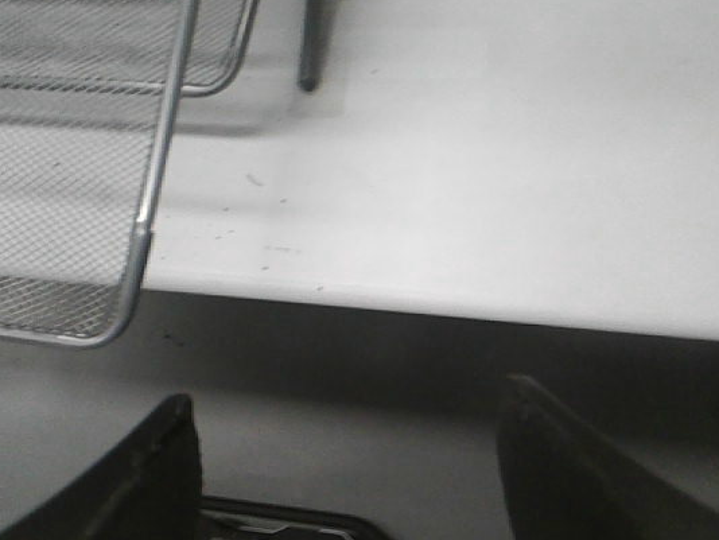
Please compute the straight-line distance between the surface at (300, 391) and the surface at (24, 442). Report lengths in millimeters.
488 millimeters
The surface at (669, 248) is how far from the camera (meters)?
0.326 meters
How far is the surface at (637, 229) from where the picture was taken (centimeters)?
33.0 centimeters
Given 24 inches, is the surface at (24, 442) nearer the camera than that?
no
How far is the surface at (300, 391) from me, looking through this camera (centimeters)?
109.5 centimeters
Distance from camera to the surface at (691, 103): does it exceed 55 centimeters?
no
